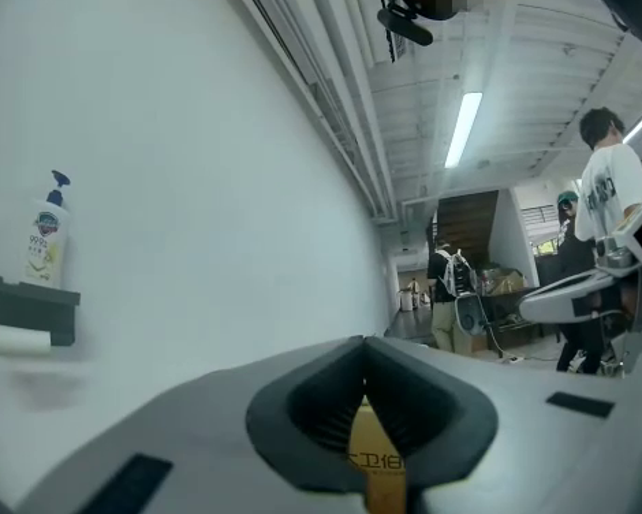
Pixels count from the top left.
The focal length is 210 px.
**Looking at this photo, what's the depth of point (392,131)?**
2194 millimetres

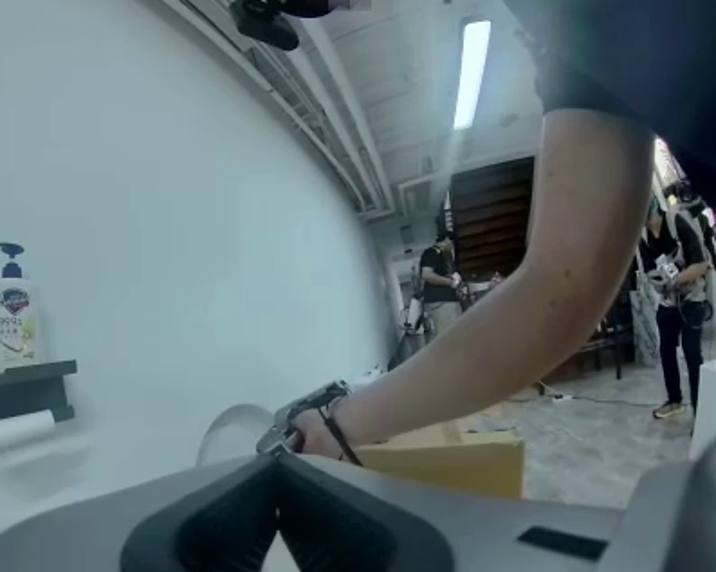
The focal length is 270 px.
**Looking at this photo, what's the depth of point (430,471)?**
808 millimetres

